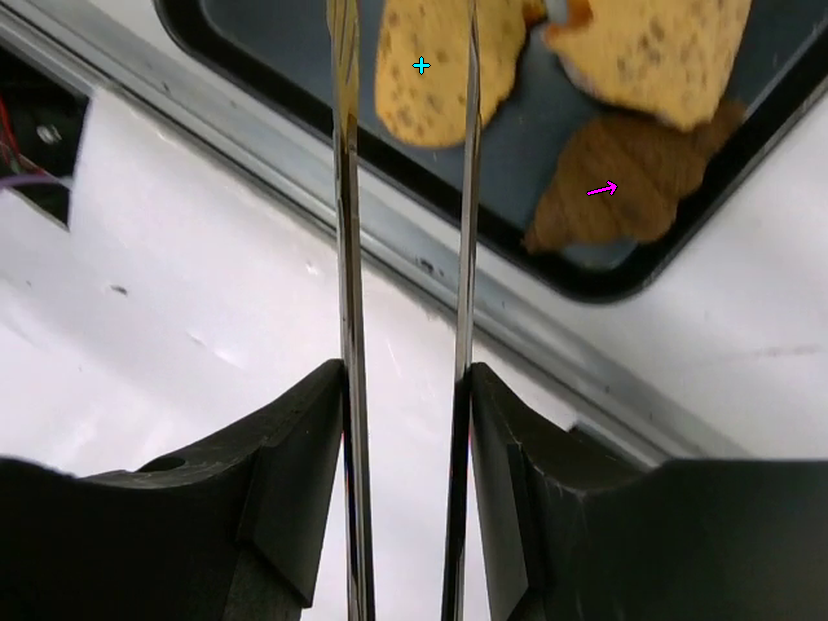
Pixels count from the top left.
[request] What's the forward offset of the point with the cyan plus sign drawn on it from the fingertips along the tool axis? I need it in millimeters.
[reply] 189 mm
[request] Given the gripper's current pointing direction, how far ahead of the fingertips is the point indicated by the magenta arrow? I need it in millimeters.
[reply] 123 mm
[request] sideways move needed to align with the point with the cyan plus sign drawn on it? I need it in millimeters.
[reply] right by 2 mm
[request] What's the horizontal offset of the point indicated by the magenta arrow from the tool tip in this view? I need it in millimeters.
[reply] right by 98 mm
